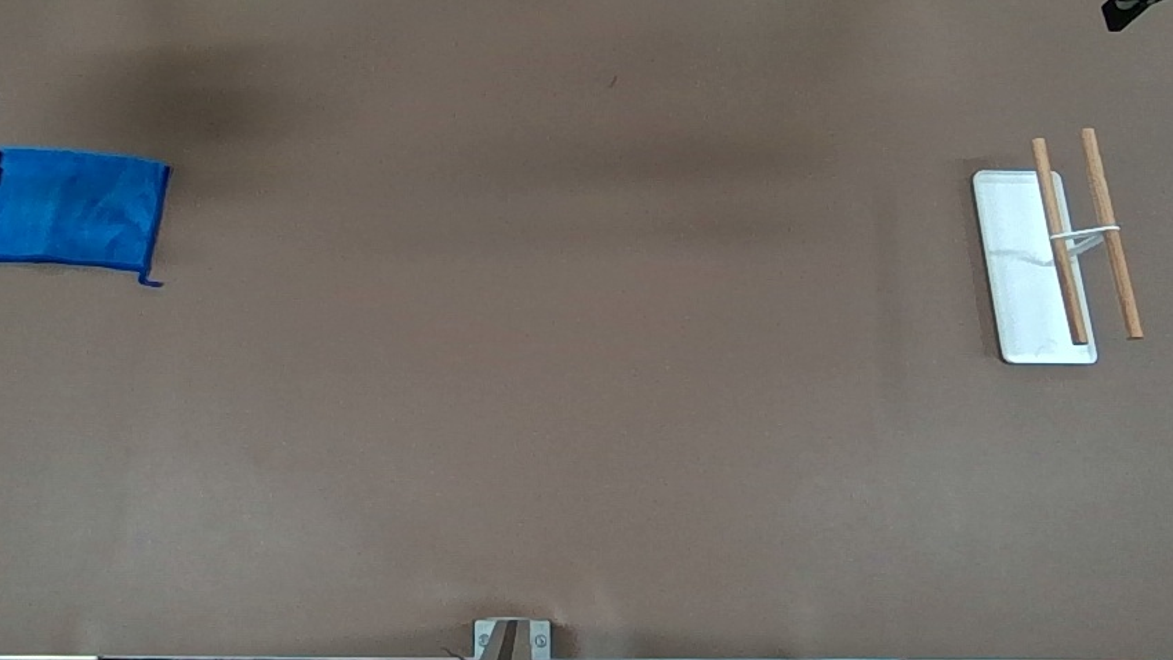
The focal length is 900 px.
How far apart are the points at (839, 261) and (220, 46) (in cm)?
86.3
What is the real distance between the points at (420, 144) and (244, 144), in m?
0.231
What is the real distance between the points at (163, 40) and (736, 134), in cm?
79.0
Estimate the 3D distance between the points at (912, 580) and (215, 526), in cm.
77.3
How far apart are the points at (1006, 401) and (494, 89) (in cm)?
72.5
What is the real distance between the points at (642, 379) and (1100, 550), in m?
0.527
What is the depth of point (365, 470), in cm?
103.5
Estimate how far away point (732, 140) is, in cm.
117.2
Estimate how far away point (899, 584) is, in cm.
97.7
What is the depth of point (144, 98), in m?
1.216
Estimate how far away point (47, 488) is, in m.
1.039
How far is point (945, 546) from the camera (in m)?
0.992
